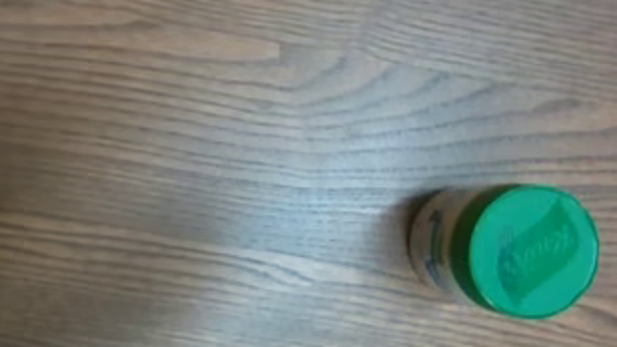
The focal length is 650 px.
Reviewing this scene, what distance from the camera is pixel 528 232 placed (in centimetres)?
32.5

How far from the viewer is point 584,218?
330 mm

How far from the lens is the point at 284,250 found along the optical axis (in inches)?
15.23

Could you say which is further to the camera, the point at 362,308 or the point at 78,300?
the point at 362,308

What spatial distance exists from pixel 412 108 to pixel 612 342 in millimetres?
193

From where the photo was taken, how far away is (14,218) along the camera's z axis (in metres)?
0.36

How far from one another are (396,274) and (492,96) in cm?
12.2

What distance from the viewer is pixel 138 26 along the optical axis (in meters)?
0.38

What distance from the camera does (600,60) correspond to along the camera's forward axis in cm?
42.9

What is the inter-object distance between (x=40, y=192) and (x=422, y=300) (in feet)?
0.78

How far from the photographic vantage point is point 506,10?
0.42 meters

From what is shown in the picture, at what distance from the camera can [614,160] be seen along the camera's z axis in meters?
0.43

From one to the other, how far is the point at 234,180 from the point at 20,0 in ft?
0.53

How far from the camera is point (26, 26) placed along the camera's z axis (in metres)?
0.36

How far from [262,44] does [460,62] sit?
11.9cm

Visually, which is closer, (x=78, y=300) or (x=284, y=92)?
(x=78, y=300)

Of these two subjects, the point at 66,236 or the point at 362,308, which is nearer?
the point at 66,236

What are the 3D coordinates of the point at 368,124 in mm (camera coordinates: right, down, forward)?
(34, -28, 399)

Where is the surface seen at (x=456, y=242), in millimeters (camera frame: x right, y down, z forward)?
(72, 35, 333)

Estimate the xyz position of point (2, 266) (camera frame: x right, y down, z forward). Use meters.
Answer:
(-0.177, 0.053, 0.354)

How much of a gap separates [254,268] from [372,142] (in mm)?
103
